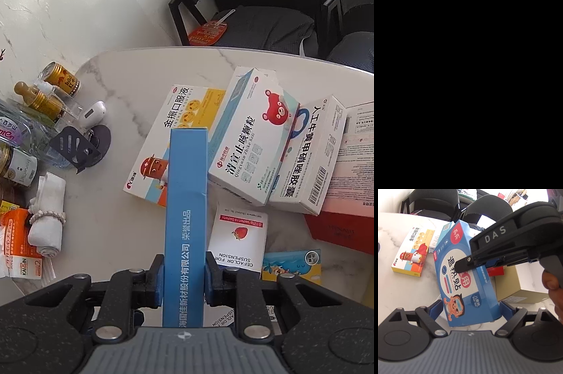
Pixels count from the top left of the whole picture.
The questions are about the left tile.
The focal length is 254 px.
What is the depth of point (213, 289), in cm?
9.5
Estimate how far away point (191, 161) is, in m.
0.125
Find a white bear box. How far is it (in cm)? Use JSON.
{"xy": [253, 138], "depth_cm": 25.2}
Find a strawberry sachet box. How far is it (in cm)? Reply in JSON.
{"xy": [241, 239], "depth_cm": 25.7}
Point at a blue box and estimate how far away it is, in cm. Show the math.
Pixel: (187, 223)
Edge pixels: (165, 227), (206, 229)
Apparent size = sqrt((206 - 165)**2 + (229 - 227)**2) = 41 px
Physical size ~ 2.0 cm
Distance = focal length * physical size / apparent size = 254 * 2.0 / 41 = 12.4 cm
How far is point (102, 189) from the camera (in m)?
0.407
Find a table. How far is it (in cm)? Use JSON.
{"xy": [101, 223], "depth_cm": 38.9}
